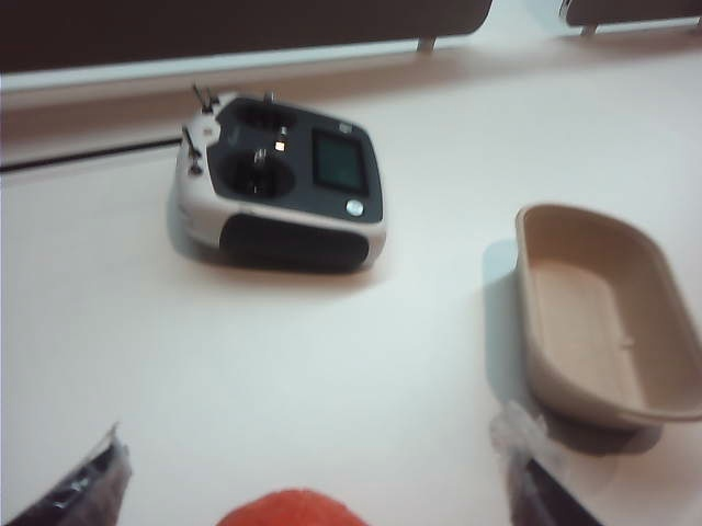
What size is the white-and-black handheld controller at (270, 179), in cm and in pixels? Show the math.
Actual span ≈ 14.8 cm
Endpoints: (176, 170), (381, 190)
Span in the image = sqrt((381 - 176)^2 + (190 - 170)^2) = 206 px
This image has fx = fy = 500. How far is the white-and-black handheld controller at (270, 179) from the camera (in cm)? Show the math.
Distance = focal length * actual span / span in the image = 500 * 14.8 / 206 = 35.9 cm
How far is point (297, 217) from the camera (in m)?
0.330
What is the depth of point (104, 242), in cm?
35.0
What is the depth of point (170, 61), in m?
0.567
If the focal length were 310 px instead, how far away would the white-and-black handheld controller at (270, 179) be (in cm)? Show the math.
Distance = focal length * actual span / span in the image = 310 * 14.8 / 206 = 22.3 cm
